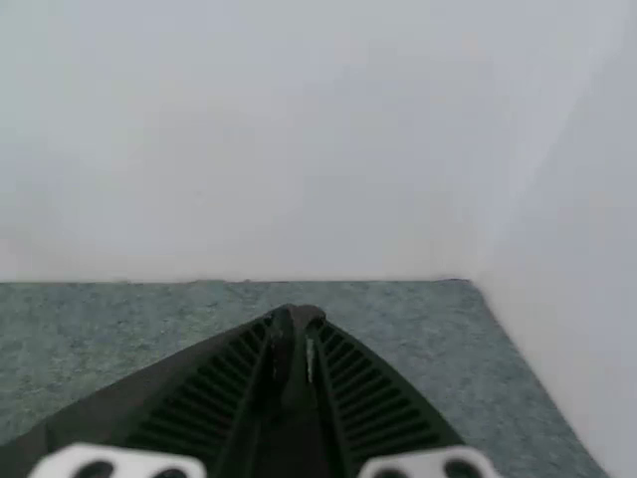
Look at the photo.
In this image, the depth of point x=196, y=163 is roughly 47.3 cm.
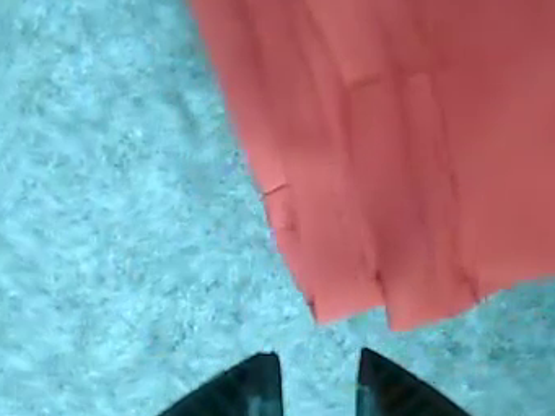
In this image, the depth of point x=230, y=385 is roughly 12.1 cm.
